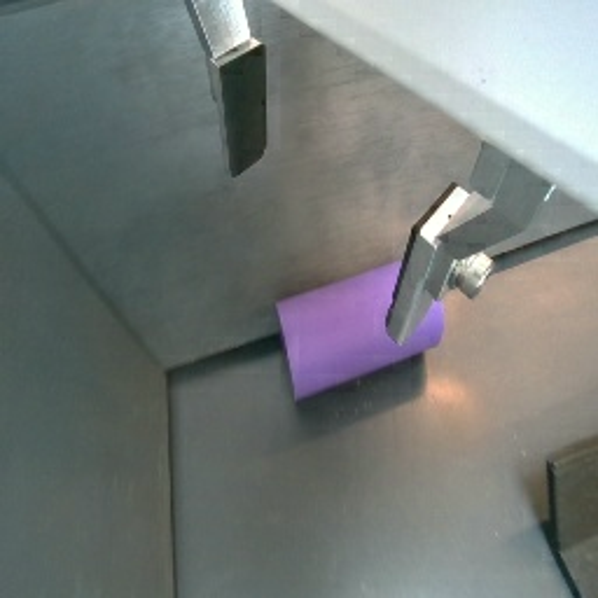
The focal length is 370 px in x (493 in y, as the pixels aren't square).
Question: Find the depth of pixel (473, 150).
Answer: 278 mm

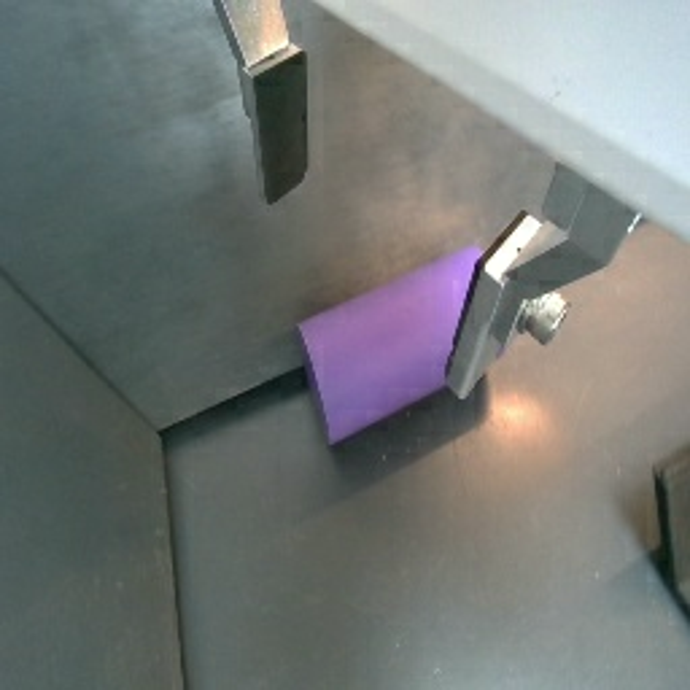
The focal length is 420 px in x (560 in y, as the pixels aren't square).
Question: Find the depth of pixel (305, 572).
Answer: 198 mm

